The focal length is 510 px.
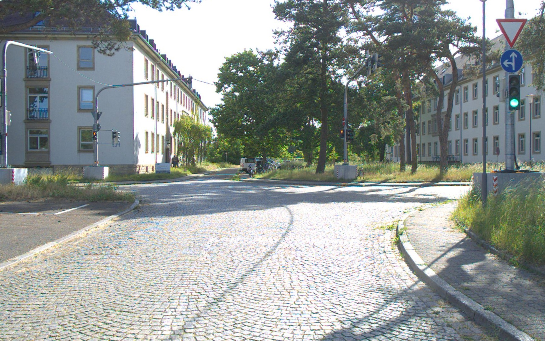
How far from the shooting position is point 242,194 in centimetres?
2247

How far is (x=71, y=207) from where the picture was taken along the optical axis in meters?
16.0

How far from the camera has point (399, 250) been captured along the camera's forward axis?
9160 mm

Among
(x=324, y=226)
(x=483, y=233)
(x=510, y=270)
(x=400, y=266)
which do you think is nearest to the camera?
(x=510, y=270)

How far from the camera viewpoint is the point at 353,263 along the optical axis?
7.78 m

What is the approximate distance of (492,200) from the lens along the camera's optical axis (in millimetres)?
11143

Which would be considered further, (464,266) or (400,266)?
(400,266)

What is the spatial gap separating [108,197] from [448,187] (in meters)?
18.9

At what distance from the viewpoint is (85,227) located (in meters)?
12.2

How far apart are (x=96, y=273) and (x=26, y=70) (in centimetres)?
4374

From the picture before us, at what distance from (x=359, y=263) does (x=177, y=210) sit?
29.0ft

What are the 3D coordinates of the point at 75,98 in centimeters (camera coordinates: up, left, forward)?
(612, 1749, 4543)

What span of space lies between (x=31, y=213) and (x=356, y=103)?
26.7 metres

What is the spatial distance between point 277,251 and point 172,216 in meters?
6.53

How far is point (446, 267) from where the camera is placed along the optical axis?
7.05 m

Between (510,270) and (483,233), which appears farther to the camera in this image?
(483,233)

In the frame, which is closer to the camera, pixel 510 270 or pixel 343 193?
pixel 510 270

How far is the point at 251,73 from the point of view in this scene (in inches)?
2185

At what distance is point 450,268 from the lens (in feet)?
23.0

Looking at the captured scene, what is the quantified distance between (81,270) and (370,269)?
4157 mm

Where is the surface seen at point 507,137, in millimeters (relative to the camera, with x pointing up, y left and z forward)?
(3653, -27481, 58777)

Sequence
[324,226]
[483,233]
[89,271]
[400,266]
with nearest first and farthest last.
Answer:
1. [89,271]
2. [400,266]
3. [483,233]
4. [324,226]

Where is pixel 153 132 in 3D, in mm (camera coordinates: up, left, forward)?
(3829, 12605, 54069)
